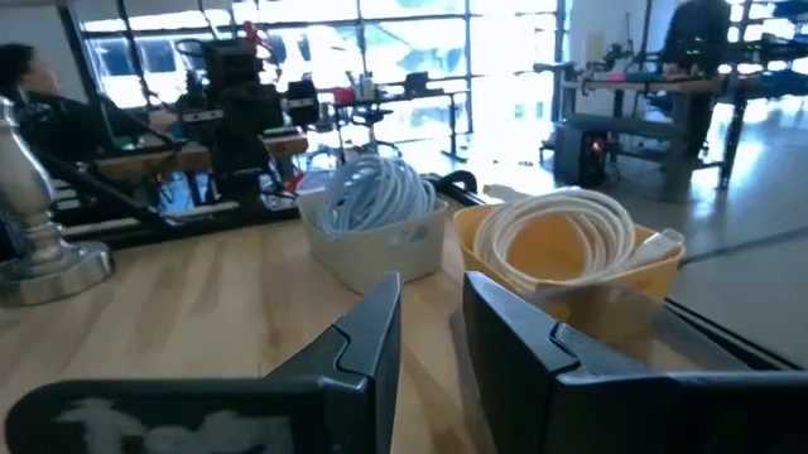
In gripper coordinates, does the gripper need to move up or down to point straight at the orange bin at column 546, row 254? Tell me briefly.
It's down.
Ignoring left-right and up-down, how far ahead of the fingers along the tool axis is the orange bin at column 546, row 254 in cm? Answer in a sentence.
The gripper's remaining advance to be level with the orange bin at column 546, row 254 is 35.9 centimeters.
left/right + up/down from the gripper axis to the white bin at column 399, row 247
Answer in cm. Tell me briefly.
Go 1.4 centimeters to the left and 13.6 centimeters down.
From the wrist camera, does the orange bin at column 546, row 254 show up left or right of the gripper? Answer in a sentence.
To grasp the orange bin at column 546, row 254, the jaws have to slide right.
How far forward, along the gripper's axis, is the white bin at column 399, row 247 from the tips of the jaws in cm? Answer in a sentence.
The along-axis distance from the fingertips to the white bin at column 399, row 247 works out to 34.7 centimeters.
